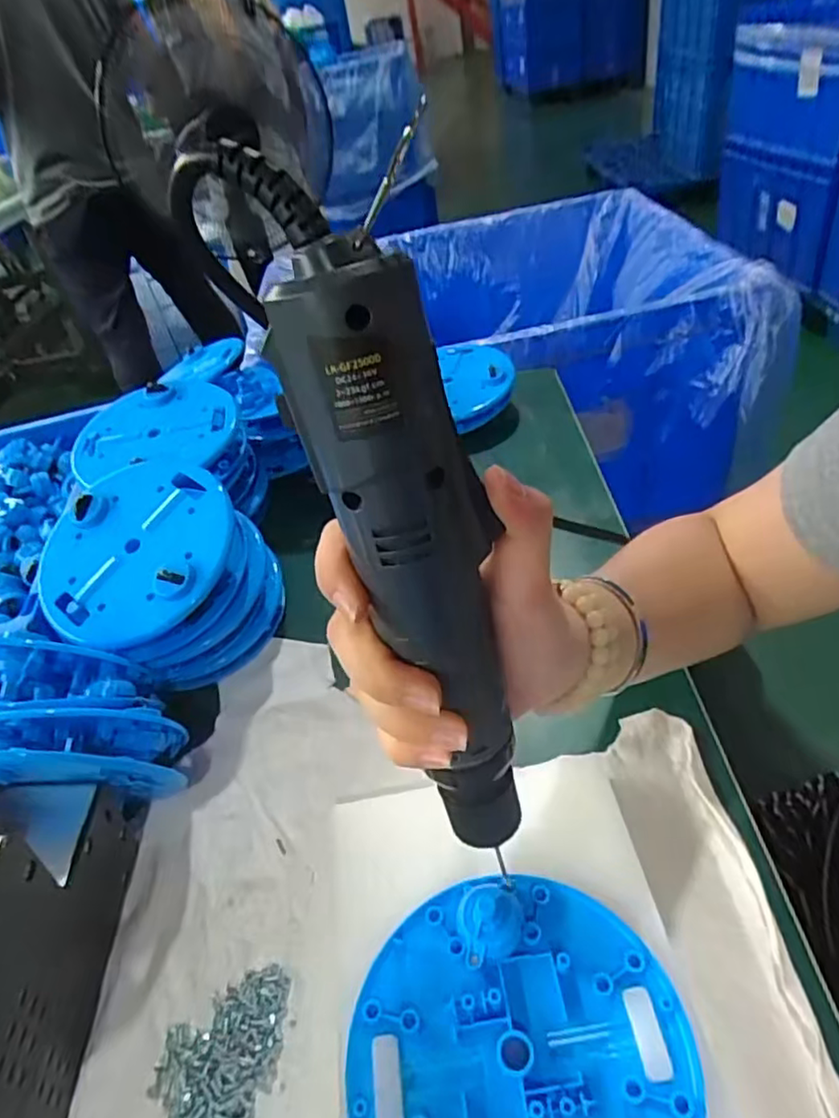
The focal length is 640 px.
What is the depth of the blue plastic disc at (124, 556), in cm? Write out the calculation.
Opposite edges: (40, 555), (230, 554)
True size across the line of sight ≈ 12.6 cm
Size in pixels = √((230 − 40)² + (555 − 554)²) = 190 px
Depth = focal length × true size ÷ size in pixels = 640 × 12.6 ÷ 190 = 42.4 cm
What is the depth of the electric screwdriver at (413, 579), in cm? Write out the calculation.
Opposite edges: (319, 241), (515, 833)
True size across the line of sight ≈ 21.3 cm
Size in pixels = √((515 − 319)² + (833 − 241)²) = 624 px
Depth = focal length × true size ÷ size in pixels = 640 × 21.3 ÷ 624 = 21.8 cm
